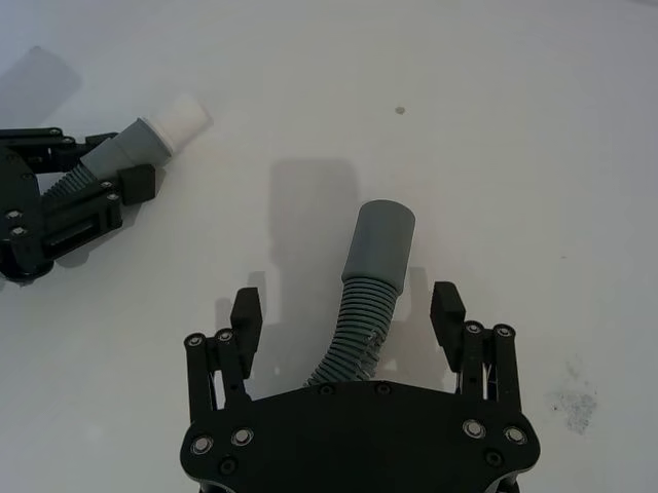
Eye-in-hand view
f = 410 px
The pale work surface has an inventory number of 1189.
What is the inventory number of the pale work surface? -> The inventory number of the pale work surface is 1189.
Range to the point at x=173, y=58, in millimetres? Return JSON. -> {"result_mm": 231}
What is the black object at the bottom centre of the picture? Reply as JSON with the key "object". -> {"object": "robot gripper"}
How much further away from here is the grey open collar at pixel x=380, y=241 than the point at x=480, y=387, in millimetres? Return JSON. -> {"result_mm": 26}
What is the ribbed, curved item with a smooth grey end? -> It is a flexible corrugated hose.
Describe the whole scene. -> Two black grippers are seen above a pale, smooth surface with a few small marks. A grey ribbed hose with a smooth end lies between the fingers of the nearer gripper, while the other gripper, at the left, holds a similar hose with a white piece at its end.
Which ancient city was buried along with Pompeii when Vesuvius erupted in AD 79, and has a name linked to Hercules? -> Herculaneum
